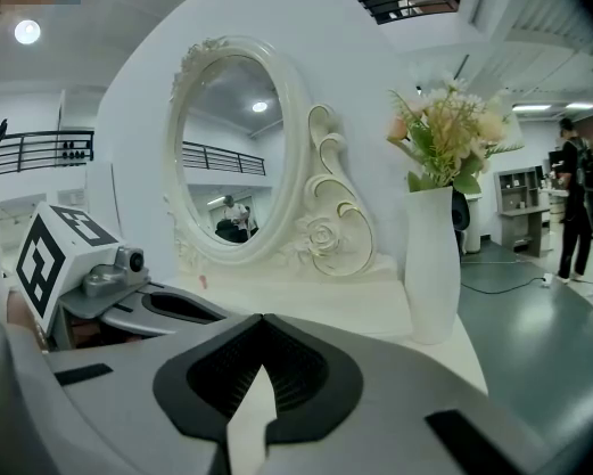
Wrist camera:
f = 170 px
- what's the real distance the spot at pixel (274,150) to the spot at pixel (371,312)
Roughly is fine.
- ~365 millimeters.
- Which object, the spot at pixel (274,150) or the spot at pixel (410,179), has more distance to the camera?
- The spot at pixel (274,150).
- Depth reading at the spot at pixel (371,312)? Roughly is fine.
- ~224 millimeters.
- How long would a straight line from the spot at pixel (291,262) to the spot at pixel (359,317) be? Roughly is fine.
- ~178 millimeters.
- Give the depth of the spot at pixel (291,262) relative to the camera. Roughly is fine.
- ~360 millimeters.
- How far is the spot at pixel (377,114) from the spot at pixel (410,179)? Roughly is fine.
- ~137 millimeters.
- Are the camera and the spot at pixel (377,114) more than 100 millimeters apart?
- Yes.
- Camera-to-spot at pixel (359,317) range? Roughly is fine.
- ~220 millimeters.
